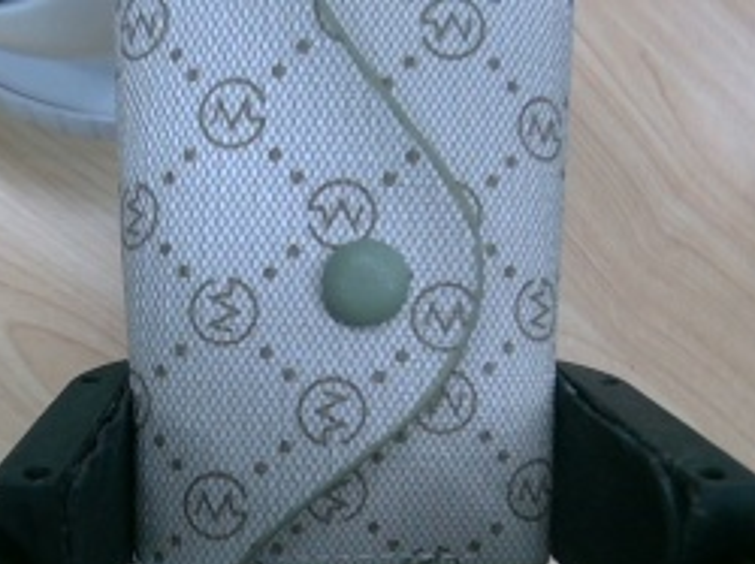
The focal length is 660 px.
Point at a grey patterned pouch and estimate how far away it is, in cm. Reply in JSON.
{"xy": [342, 128], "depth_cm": 7.7}
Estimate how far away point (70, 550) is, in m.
0.067
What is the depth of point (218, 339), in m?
0.080
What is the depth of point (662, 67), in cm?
24.8
